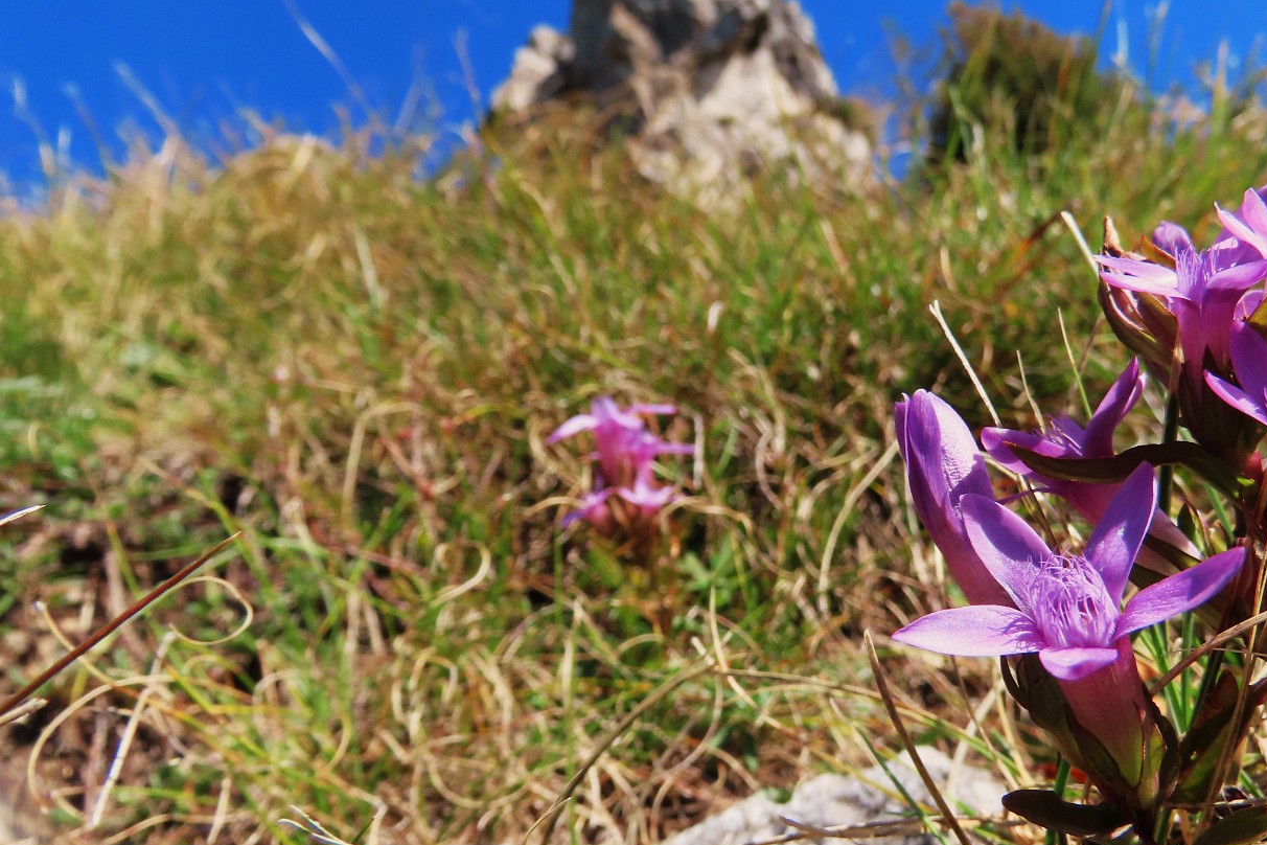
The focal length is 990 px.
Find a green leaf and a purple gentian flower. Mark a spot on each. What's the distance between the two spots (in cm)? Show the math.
Green leaf: at (1133, 462), depth ≈ 10.4 cm
Purple gentian flower: at (1076, 611), depth ≈ 9.8 cm
Gap across the image ≈ 1.7 cm
Depth gap = 10.4 - 9.8 = 0.6 cm
Total distance = √(gap across the image² + depth gap²) = √(1.7² + 0.6²) = 1.8 cm
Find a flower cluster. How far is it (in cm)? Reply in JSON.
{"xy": [1234, 442], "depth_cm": 10.5}
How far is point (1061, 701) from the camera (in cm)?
9.9
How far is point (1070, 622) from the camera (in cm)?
9.8
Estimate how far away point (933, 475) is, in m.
0.108
